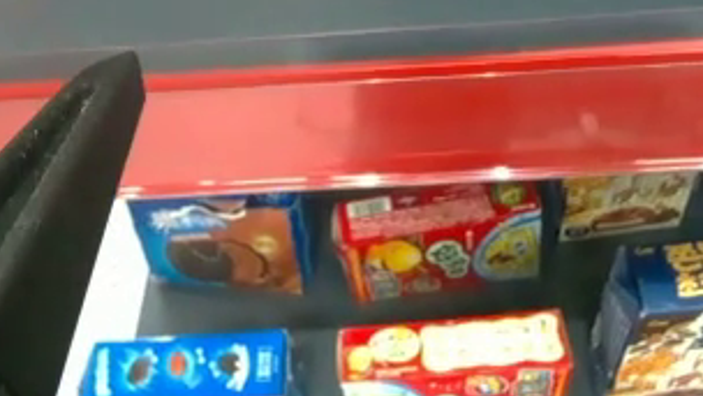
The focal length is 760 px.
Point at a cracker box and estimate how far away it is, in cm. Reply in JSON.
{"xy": [463, 371], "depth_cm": 45.8}
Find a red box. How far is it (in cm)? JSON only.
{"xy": [428, 239], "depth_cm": 52.5}
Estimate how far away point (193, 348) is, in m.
0.470
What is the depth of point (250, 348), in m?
0.469
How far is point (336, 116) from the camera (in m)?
0.223
